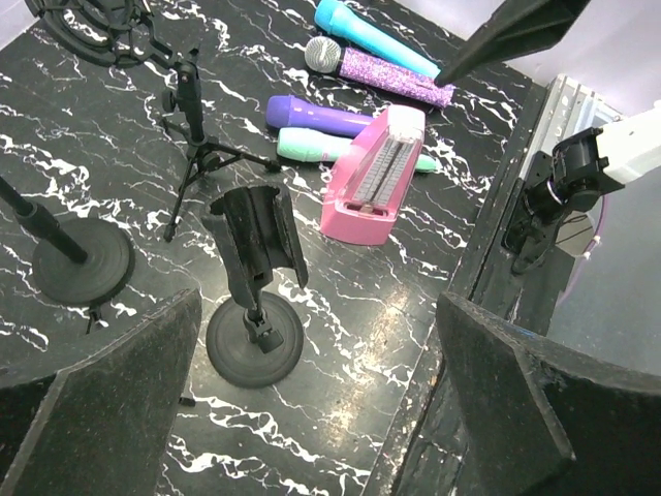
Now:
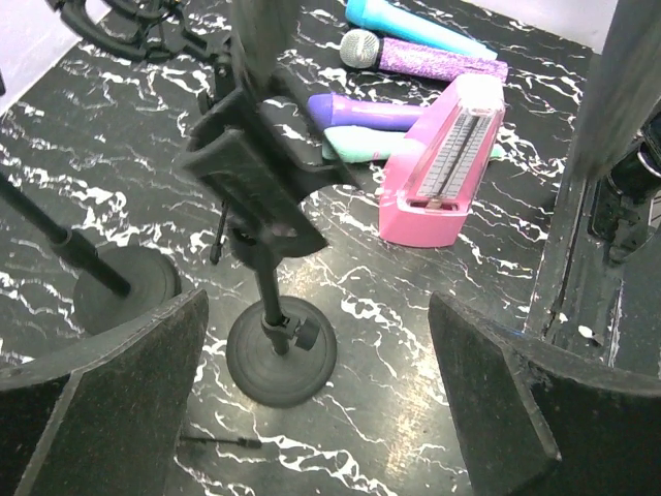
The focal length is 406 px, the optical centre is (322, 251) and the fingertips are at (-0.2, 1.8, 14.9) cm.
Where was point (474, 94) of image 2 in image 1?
[401, 123]
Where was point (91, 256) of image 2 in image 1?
[53, 228]
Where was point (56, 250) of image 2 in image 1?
[20, 219]
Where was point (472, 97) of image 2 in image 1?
[399, 125]
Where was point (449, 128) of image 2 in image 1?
[379, 149]
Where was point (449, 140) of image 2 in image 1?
[379, 157]
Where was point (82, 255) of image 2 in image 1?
[44, 226]
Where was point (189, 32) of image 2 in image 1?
[157, 41]
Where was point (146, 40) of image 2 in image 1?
[116, 46]
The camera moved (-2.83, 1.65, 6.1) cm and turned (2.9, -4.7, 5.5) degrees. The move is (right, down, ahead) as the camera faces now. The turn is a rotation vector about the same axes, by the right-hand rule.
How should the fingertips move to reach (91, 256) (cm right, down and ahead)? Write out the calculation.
Same point in image 1: (53, 228)
Lens distortion: small
With the camera's turn undone = (53, 228) rotated by (-2.9, 4.7, -5.5) degrees = (99, 272)
Shift in y = 272 - 256 = 16 px
Pixels from centre = 272 - 251 = 21 px
Depth = (focal length * move down - pixels from centre * move ahead) / shift = (406 * 1.65 - 21 * 6.1) / 16 = (669.9 - 128.1) / 16 = 541.8 / 16 = 33.9 cm
Right of the camera ≈ -19.6 cm
Down from the camera ≈ 0.5 cm
From the fingertips = (right, down, depth) - fingertips = (-19.6, 0.5, 33.9) - (-0.2, 1.8, 14.9) = (-19.4, -1.3, 19.0) cm
Between the fingers? no
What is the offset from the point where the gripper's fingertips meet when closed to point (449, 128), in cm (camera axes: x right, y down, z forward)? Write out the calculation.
Same point in image 1: (379, 149)
Lens distortion: small
With the camera's turn undone = (379, 149) rotated by (-2.9, 4.7, -5.5) degrees = (403, 163)
Shift in x = 403 - 449 = -46 px
Pixels from centre = 403 - 322 = 81 px
Depth = (focal length * move right - pixels from centre * move ahead) / shift = (406 * (-2.83) - 81 * 6.1) / (-46) = (-1148.98 - 494.1) / (-46) = -1643.08 / (-46) = 35.7 cm
Right of the camera = (x - centre x) * depth / focal length = (449 - 322) * 35.7 / 406 = 11.2 cm
Down from the camera = (y - centre y) * depth / focal length = (128 - 251) * 35.7 / 406 = -10.8 cm
From the fingertips = (right, down, depth) - fingertips = (11.2, -10.8, 35.7) - (-0.2, 1.8, 14.9) = (11.4, -12.6, 20.8) cm
Between the fingers? no
